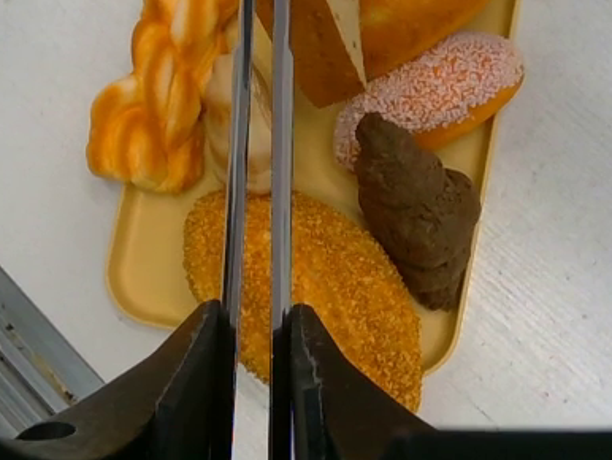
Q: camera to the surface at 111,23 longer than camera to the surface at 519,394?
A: Yes
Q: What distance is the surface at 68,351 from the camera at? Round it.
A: Looks like 16 in.
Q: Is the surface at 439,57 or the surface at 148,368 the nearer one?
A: The surface at 148,368.
